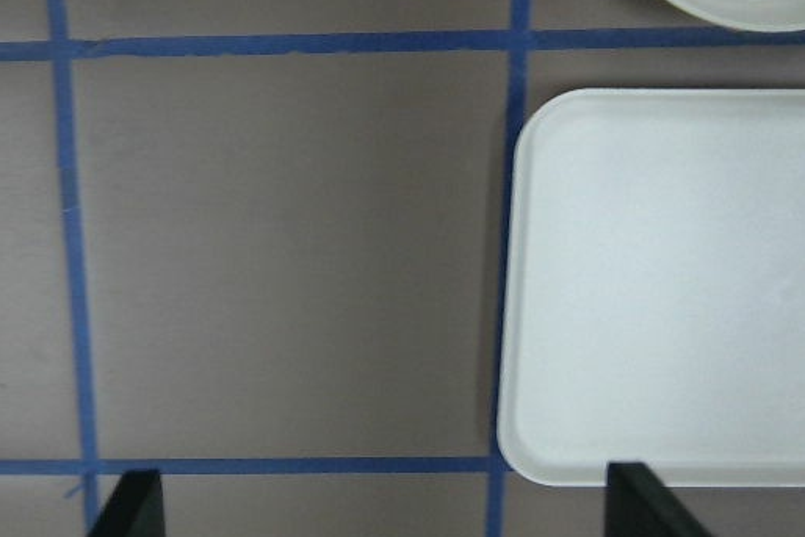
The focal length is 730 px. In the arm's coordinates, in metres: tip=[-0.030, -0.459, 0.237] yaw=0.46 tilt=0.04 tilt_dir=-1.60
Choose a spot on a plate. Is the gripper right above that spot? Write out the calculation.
Plate: at (664, 307)
Going straight down, the gripper lands at: (356, 261)
Gap right in the image ≈ 0.170 m
Gap up in the image ≈ -0.028 m
Image right, in the arm's axes = (cos(yaw), sin(yaw)) = (cos(0.46), sin(0.46)) = (0.896, 0.444)
Image up, in the arm's axes = (-sin(yaw), cos(yaw)) = (-0.444, 0.896)
Move = gap right * image right + gap up * image up = 0.170 * (0.896, 0.444) + (-0.028) * (-0.444, 0.896) = (0.165, 0.050) m
Target = tip + move = (-0.030, -0.459) + (0.165, 0.050) = (0.135, -0.409) m
Distance to move = sqrt(0.165^2 + 0.050^2) = 0.172 m
Lined up (within 0.02 m)? 0.172 >= 0.02, so no
